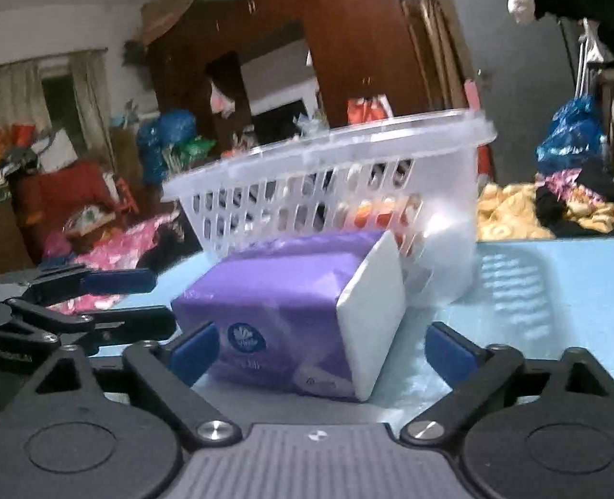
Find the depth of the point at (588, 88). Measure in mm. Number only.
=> 1153
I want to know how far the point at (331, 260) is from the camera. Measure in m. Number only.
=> 0.196
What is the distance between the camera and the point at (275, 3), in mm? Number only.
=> 2331
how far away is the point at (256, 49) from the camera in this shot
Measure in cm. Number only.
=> 284.2
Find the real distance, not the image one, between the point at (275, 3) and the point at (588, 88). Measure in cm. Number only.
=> 229.2
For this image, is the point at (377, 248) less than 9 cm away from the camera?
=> no
